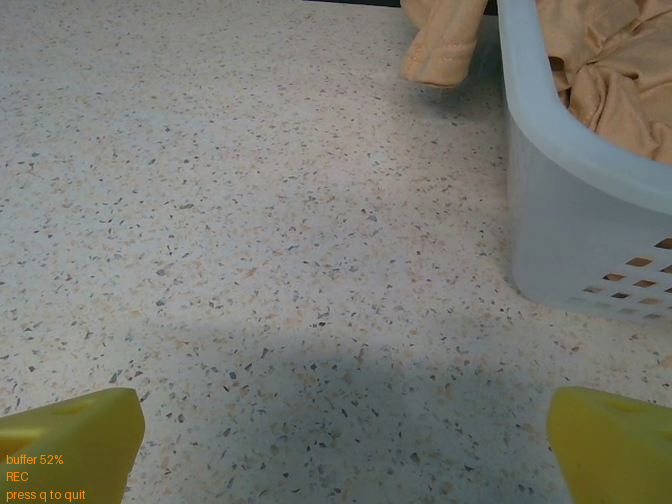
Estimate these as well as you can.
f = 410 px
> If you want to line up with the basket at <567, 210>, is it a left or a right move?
right
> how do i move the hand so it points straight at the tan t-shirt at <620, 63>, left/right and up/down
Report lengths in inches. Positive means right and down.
[5.6, -2.7]
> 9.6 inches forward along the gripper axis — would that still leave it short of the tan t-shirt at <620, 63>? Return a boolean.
false
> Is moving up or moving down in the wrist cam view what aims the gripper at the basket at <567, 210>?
up
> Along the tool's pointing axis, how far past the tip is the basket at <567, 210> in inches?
2.1
